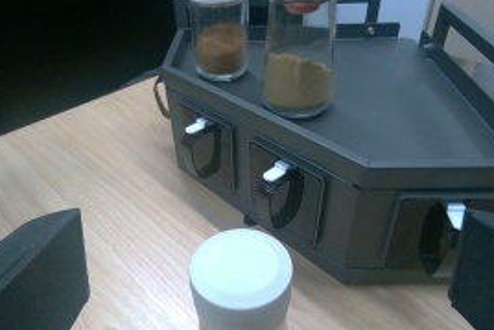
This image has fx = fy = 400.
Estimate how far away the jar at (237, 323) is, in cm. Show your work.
True span ~ 5.1 cm
Endpoints: (199, 323), (286, 323)
Span in pixels = 286 - 199 = 87 px
Distance = focal length * true span / span in pixels = 400 * 5.1 / 87 = 23.4 cm
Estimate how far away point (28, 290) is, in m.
0.070
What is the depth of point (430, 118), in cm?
35.9
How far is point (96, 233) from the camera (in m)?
0.456
